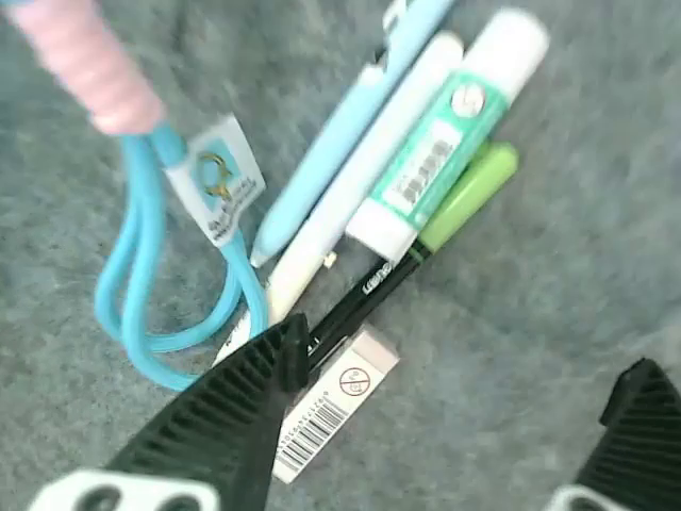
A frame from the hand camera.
- the stationery at pixel (404, 203) z distance from camera: 14.0 centimeters
- the white pen at pixel (356, 181) distance from viewpoint: 15.0 centimeters
- depth at the eraser at pixel (335, 399): 15.5 centimeters
- depth at the green-capped marker at pixel (468, 192): 15.1 centimeters
- the glue stick at pixel (447, 139) distance to camera: 13.9 centimeters
- nearest to cam (pixel (516, 329)|the small white tag at pixel (218, 181)): The small white tag at pixel (218, 181)
- pixel (239, 391) distance to camera: 9.8 centimeters
